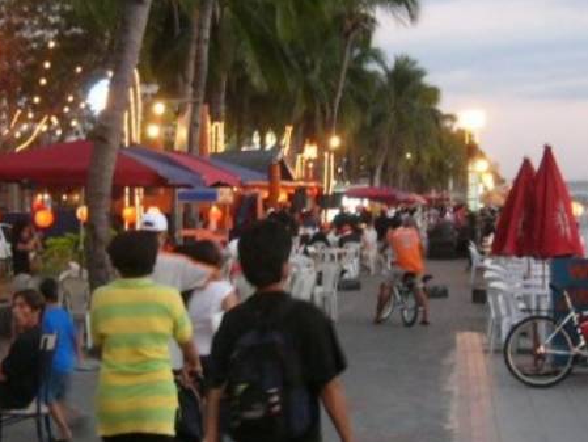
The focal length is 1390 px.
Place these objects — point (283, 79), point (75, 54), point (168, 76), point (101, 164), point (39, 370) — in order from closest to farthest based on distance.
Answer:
1. point (39, 370)
2. point (101, 164)
3. point (283, 79)
4. point (168, 76)
5. point (75, 54)

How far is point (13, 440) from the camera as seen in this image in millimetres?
10879

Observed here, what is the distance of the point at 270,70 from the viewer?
103ft

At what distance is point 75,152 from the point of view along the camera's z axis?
16.5 meters

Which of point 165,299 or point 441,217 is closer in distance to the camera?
point 165,299

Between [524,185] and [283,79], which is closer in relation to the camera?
[524,185]

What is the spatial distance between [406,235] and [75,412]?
8.96m

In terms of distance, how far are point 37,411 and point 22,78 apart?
37340 millimetres

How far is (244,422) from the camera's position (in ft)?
17.8

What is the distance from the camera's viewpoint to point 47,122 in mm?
47659

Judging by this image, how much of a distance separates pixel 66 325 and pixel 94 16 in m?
15.3

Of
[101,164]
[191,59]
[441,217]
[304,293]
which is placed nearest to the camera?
[101,164]

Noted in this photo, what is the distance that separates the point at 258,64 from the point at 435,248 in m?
13.9

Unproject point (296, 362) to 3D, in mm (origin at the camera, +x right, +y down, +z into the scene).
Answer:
(10, 556, 5478)

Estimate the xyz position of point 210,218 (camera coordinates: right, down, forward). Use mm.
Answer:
(-1962, -61, 32505)

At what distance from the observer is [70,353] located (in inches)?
402

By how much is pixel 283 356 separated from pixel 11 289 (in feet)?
54.6

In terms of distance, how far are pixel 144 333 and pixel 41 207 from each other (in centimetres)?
2621

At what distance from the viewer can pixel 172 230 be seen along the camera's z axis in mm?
25967

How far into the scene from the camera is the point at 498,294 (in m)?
16.8

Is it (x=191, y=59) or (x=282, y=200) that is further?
(x=282, y=200)

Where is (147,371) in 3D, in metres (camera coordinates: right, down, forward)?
(-0.69, 0.71, 6.53)

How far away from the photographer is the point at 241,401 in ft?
17.8
